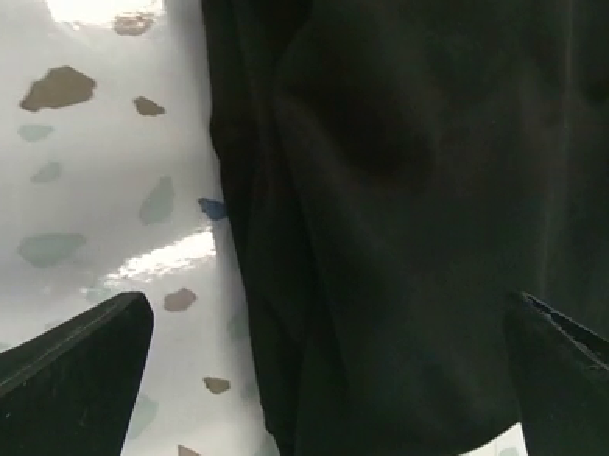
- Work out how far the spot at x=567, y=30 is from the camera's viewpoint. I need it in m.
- 0.209 m
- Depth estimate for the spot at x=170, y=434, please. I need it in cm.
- 21.2 cm
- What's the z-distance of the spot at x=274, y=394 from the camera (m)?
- 0.214 m
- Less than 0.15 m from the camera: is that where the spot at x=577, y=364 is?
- yes
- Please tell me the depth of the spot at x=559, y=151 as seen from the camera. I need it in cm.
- 22.9 cm
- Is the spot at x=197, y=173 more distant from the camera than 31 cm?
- no
